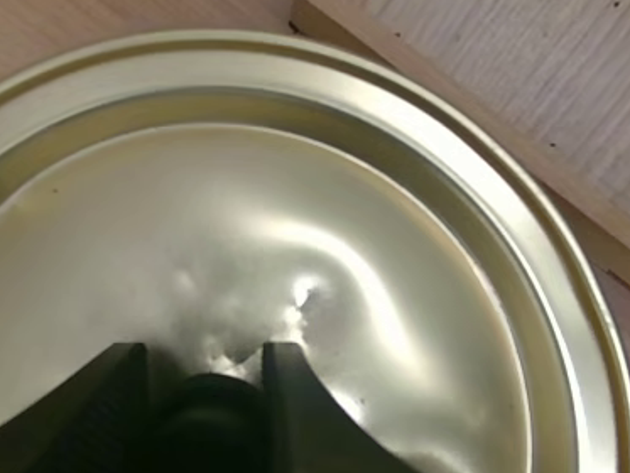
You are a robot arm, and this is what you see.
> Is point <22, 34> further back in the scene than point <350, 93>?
Yes.
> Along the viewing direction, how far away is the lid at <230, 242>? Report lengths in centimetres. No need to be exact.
14
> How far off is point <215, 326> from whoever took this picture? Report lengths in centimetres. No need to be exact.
14
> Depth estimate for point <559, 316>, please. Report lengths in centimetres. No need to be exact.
14
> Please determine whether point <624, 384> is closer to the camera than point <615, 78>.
Yes.
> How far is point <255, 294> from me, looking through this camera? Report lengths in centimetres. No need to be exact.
14
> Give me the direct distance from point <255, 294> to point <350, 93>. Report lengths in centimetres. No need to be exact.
5
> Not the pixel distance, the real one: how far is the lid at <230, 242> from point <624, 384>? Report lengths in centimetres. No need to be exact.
9
